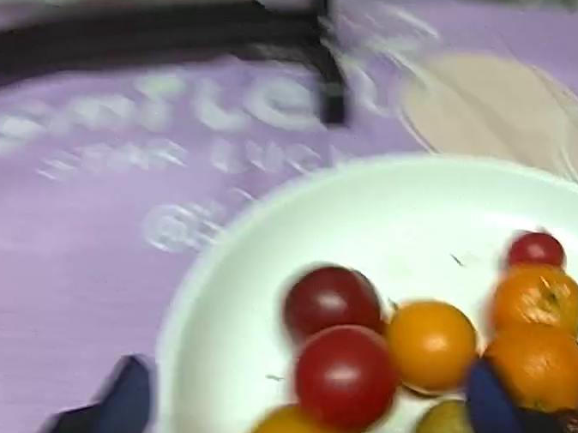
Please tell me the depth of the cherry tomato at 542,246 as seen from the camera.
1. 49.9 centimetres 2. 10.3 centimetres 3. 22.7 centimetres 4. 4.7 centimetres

3. 22.7 centimetres

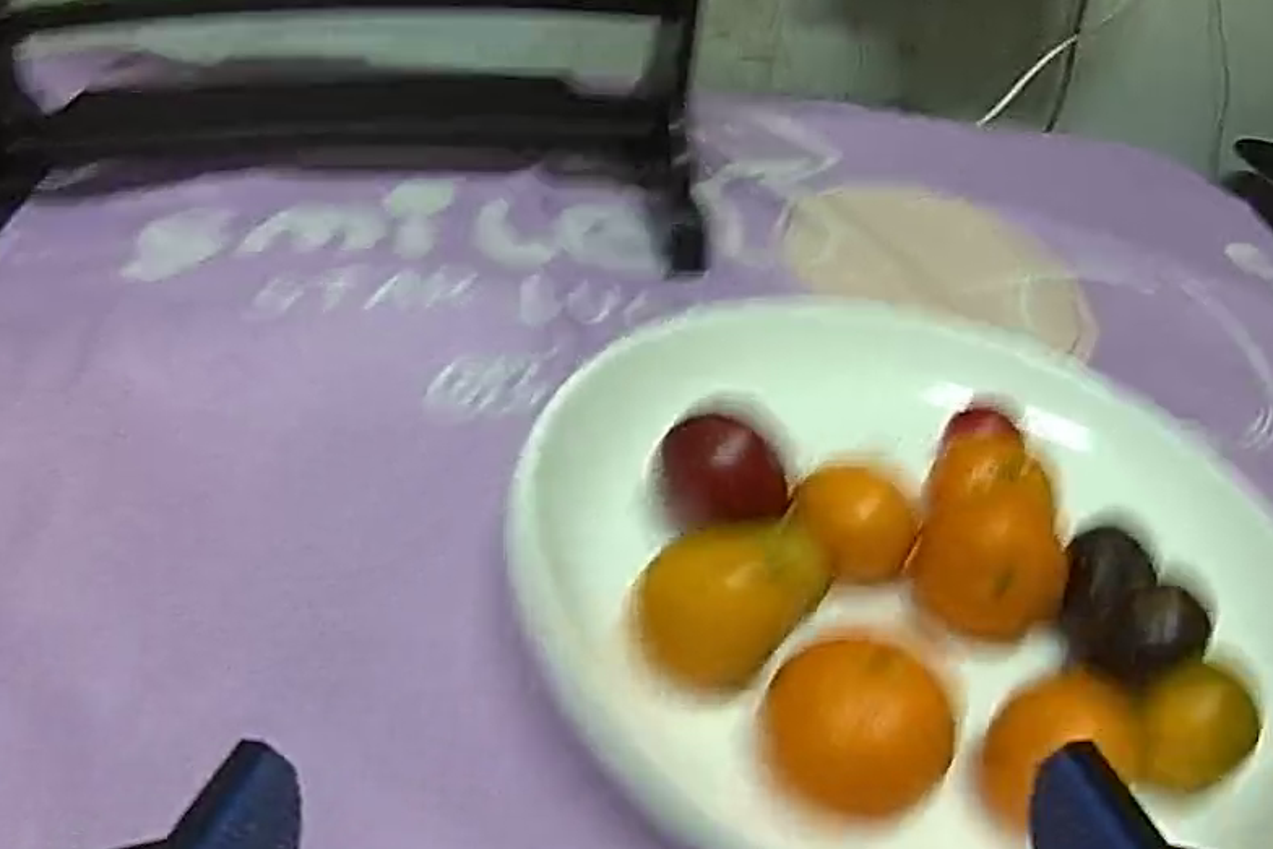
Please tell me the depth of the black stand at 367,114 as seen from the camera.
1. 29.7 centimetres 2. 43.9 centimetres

2. 43.9 centimetres

